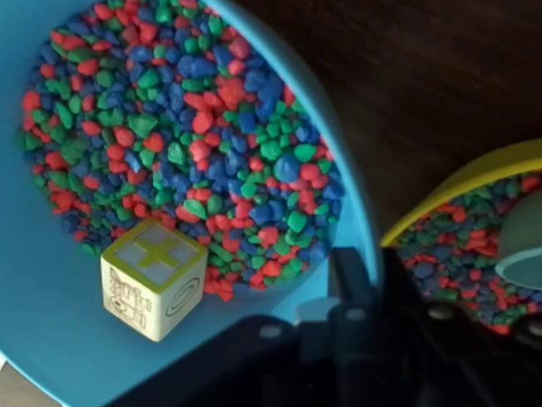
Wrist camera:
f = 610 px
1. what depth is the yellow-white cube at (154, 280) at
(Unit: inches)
Approximately 9.1 in.
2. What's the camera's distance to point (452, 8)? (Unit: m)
Approximately 0.236 m.
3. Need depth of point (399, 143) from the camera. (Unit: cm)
Approximately 27.3 cm.
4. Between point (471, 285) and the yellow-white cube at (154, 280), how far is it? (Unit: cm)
Approximately 14.1 cm.
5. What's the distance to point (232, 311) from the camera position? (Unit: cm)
Approximately 26.1 cm.
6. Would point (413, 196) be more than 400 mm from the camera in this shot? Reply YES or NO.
NO.
